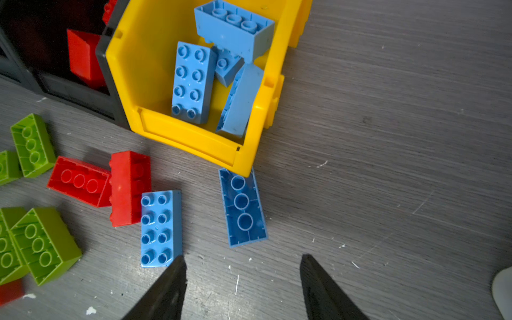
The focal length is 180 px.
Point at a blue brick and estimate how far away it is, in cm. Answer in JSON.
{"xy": [240, 195], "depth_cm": 15.6}
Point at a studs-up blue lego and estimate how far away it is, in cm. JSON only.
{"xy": [160, 239], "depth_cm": 16.5}
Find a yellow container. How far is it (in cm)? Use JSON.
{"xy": [157, 23], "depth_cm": 14.5}
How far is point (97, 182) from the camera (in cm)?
17.9
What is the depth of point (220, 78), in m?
0.185
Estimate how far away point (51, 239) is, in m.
0.175
